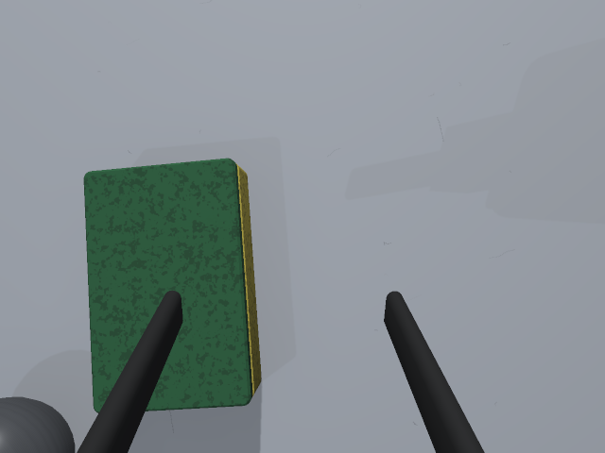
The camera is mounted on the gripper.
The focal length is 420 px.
<question>Calculate the distance from the sponge seen at (x=186, y=255) to point (x=128, y=246). Give it in cm.</question>
<answer>2.5</answer>
<question>Calculate the distance from point (x=442, y=253) to point (x=505, y=286). Give it in cm.</question>
<answer>3.1</answer>
<question>Calculate the distance from point (x=522, y=237) to point (x=95, y=127). Give it in cm.</question>
<answer>21.3</answer>
<question>Calculate the distance from point (x=305, y=30) to point (x=603, y=0). Give it in cm.</question>
<answer>14.0</answer>
<question>Need depth of point (x=603, y=0) from the camera. Give it in cm.</question>
<answer>19.6</answer>
<question>Depth of point (x=505, y=286) from the viewer (cm)?</question>
<answer>19.1</answer>
<question>Find the distance between point (x=305, y=30) and the camera. Give it in cm.</question>
<answer>20.6</answer>
<question>From where this photo was taken, how far away is the sponge seen at (x=186, y=255) (cm)?</question>
<answer>17.4</answer>
